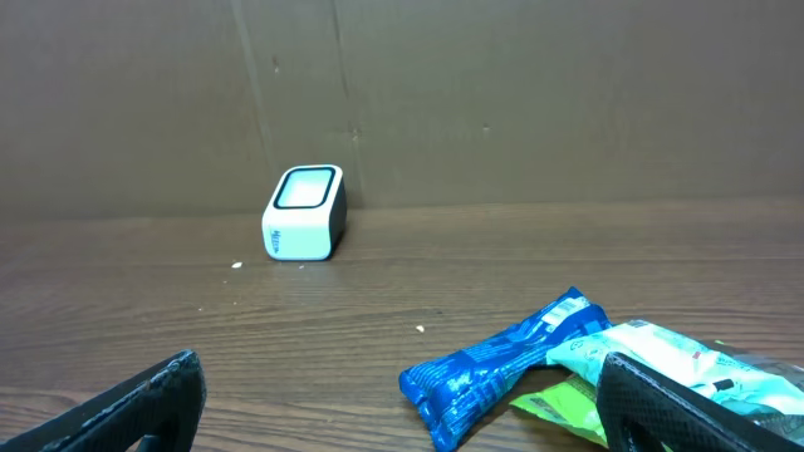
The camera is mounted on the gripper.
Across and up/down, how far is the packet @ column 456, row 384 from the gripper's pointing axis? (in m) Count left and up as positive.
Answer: [-0.040, -0.147]
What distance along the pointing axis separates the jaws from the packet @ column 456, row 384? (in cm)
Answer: 13.8
